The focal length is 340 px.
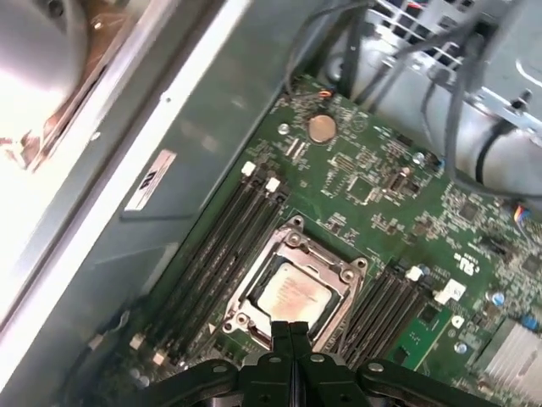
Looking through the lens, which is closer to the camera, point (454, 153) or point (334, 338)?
point (454, 153)

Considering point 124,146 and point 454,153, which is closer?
point 124,146

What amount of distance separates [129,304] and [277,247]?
0.114m

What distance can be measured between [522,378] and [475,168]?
0.492 feet

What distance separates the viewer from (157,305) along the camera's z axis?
25.3 cm

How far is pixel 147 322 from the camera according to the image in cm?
25.1

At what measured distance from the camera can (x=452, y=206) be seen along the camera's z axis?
0.243 m

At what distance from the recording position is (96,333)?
0.209 m

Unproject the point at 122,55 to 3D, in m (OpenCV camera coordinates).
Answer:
(-0.124, -0.128, 0.282)

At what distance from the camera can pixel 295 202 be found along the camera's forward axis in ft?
0.817

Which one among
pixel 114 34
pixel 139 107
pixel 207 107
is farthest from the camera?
pixel 114 34

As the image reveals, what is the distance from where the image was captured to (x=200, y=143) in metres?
0.170

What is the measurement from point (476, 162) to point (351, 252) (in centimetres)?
11.6

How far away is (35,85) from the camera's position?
0.815 feet

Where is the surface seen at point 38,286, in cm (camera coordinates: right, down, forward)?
(-7.2, 2.5, 10.4)

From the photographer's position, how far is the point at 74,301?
152mm

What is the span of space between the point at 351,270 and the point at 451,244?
0.249 ft

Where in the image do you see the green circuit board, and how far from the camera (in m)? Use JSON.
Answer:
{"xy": [373, 195], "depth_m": 0.246}
